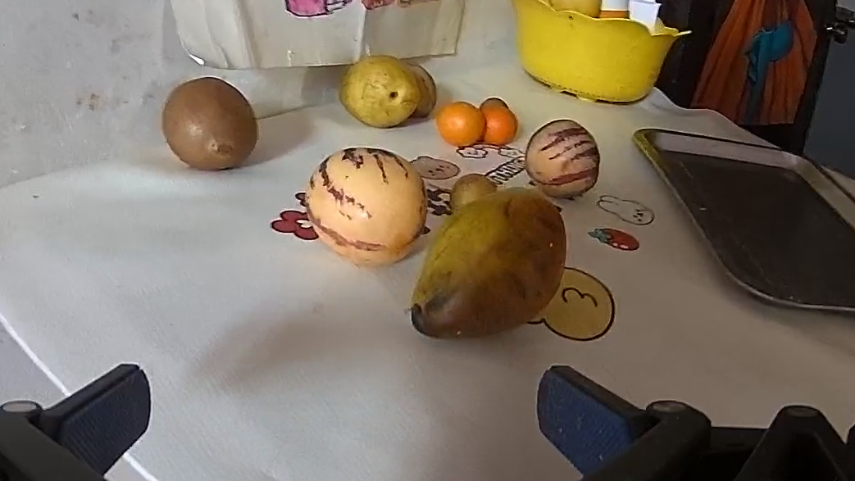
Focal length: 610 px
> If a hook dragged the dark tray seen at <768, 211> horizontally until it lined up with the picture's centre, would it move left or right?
left
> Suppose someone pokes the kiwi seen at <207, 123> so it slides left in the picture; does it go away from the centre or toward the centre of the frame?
away from the centre
